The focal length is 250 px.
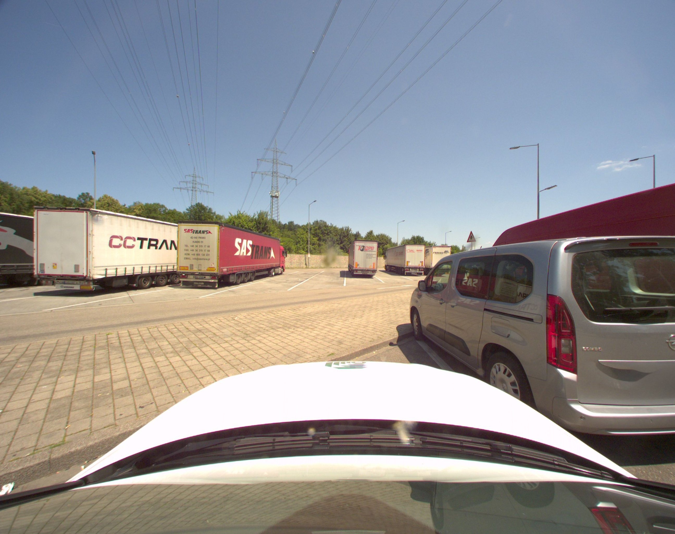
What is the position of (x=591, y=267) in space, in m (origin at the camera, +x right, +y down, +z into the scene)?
(2.11, 0.02, 2.14)

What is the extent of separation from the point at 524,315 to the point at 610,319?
1.80 feet

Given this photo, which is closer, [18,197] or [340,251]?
[340,251]

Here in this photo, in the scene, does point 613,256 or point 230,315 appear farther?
point 230,315

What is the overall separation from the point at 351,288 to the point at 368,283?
459cm

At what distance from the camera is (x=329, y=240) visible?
187 ft

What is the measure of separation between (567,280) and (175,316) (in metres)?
8.55

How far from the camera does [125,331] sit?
517 cm

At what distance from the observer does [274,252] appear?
26.4 meters

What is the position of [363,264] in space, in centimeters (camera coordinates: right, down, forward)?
(227, -9, 2701)

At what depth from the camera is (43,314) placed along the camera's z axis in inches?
318

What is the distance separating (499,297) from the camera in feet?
8.77

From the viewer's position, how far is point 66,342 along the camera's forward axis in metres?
4.54

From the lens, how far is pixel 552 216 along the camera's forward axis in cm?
509

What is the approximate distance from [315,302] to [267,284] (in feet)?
30.3

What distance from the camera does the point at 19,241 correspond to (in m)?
13.8

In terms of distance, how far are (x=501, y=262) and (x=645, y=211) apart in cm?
248

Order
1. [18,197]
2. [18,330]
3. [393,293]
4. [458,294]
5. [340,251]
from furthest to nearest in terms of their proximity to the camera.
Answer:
[18,197] > [340,251] > [393,293] > [18,330] > [458,294]

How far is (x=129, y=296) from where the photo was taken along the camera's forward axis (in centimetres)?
1223

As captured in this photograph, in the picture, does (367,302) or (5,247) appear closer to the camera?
(367,302)

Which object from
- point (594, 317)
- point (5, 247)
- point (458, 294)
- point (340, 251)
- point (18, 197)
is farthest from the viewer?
point (18, 197)

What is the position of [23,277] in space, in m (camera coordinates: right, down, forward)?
(-18.14, 0.65, 14.38)

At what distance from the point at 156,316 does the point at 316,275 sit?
71.2ft
